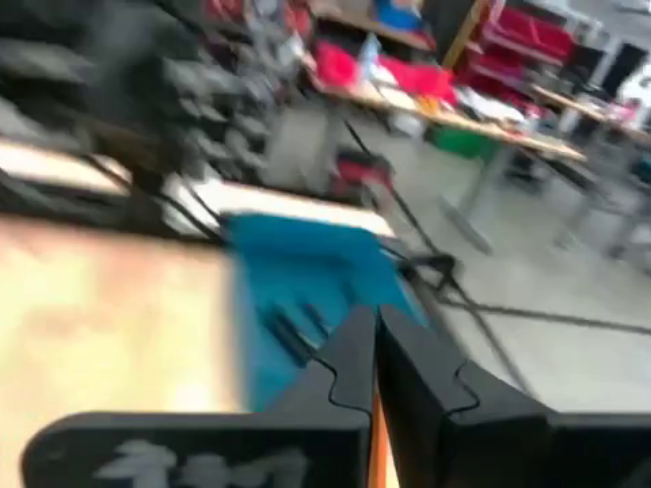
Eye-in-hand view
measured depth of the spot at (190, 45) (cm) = 21.7
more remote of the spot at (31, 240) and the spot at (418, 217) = spot at (418, 217)
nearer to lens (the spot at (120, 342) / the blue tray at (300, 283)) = spot at (120, 342)
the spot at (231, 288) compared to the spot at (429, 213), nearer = spot at (231, 288)
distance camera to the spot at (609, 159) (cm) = 307.5
